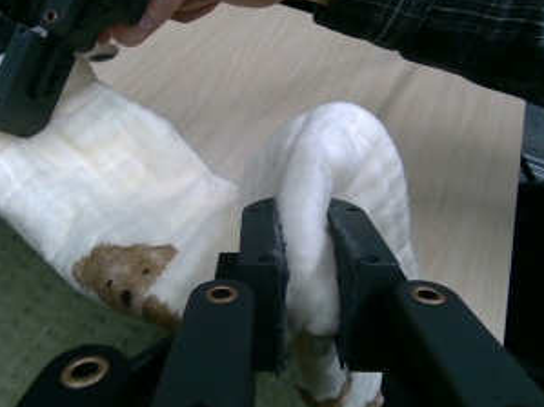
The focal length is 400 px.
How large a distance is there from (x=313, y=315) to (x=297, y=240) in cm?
1.8

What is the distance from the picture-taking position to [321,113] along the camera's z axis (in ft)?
0.434

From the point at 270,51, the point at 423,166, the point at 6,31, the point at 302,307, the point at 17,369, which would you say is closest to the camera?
the point at 302,307

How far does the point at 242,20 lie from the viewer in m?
0.570

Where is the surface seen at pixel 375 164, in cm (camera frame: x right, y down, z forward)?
(3.2, -1.2, 12.2)

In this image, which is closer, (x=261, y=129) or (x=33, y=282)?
(x=33, y=282)

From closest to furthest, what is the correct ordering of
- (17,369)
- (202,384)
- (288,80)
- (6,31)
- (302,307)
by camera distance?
(202,384) → (302,307) → (6,31) → (17,369) → (288,80)

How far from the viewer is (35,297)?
0.958 feet

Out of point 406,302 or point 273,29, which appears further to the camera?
point 273,29

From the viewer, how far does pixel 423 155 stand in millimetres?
427

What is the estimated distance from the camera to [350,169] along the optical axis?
118 millimetres

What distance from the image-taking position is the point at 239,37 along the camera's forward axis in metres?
0.542

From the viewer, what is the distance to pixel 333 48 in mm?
545

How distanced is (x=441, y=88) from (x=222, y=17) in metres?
0.320

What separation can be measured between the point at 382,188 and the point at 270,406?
8.03 inches

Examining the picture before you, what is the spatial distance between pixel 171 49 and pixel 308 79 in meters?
0.181

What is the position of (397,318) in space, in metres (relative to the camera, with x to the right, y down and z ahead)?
(0.022, 0.020, 0.069)

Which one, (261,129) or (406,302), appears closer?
(406,302)

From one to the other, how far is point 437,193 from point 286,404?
0.822 feet

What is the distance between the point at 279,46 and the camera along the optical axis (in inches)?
21.08

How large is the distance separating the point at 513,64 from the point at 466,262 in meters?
0.174

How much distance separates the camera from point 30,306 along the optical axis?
0.288 meters

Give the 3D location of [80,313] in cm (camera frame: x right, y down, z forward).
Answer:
(-14.1, 8.1, 28.8)
